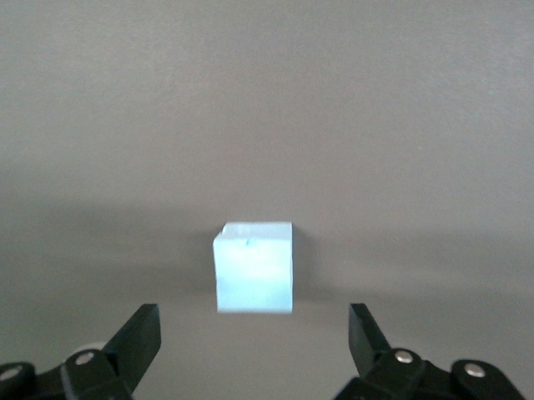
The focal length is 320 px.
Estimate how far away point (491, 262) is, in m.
0.299
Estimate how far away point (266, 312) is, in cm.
31.9
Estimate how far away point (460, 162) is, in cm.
28.4
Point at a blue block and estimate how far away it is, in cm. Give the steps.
Pixel: (253, 252)
Edge pixels: (215, 268), (291, 267)
Apparent size = sqrt((291 - 215)^2 + (268 - 267)^2) = 76 px
Real size ≈ 5.9 cm
Depth = focal length * real size / apparent size = 320 * 5.9 / 76 = 24.8 cm
